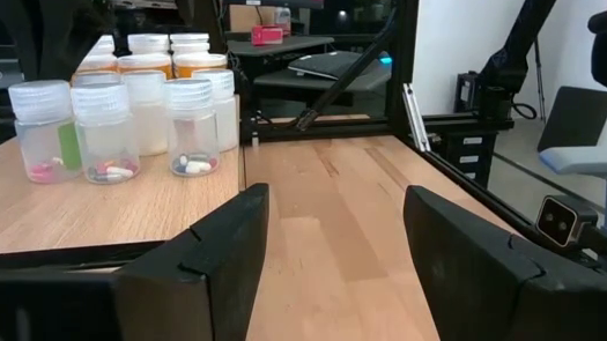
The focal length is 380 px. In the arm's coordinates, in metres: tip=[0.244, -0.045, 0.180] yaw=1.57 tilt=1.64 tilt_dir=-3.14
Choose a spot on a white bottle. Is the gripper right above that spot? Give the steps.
White bottle: pixel (41, 97)
Where the gripper would land: (333, 316)
Gap right in the image: about -0.169 m
Gap up in the image: about 0.118 m
Image right, in the arm's axes = (cos(yaw), sin(yaw)) = (cos(1.57), sin(1.57)) = (0.001, 1.000)
Image up, in the arm's axes = (-sin(yaw), cos(yaw)) = (-1.000, 0.001)
Move = gap right * image right + gap up * image up = -0.169 * (0.001, 1.000) + 0.118 * (-1.000, 0.001) = (-0.118, -0.169) m
Goal = tip + move = (0.244, -0.045) + (-0.118, -0.169) = (0.126, -0.214) m
Length of the move = sqrt((-0.118)^2 + (-0.169)^2) = 0.206 m
Lined up (within 0.02 m)? 0.206 >= 0.02, so no
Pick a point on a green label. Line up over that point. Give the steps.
Green label: pixel (66, 131)
Where the gripper would land: (333, 316)
Gap right in the image: about -0.160 m
Gap up in the image: about 0.123 m
Image right, in the arm's axes = (cos(yaw), sin(yaw)) = (cos(1.57), sin(1.57)) = (0.001, 1.000)
Image up, in the arm's axes = (-sin(yaw), cos(yaw)) = (-1.000, 0.001)
Move = gap right * image right + gap up * image up = -0.160 * (0.001, 1.000) + 0.123 * (-1.000, 0.001) = (-0.123, -0.160) m
Goal = tip + move = (0.244, -0.045) + (-0.123, -0.160) = (0.121, -0.205) m
Length of the move = sqrt((-0.123)^2 + (-0.160)^2) = 0.202 m
Lined up already (within 0.02 m)? 0.202 >= 0.02, so no
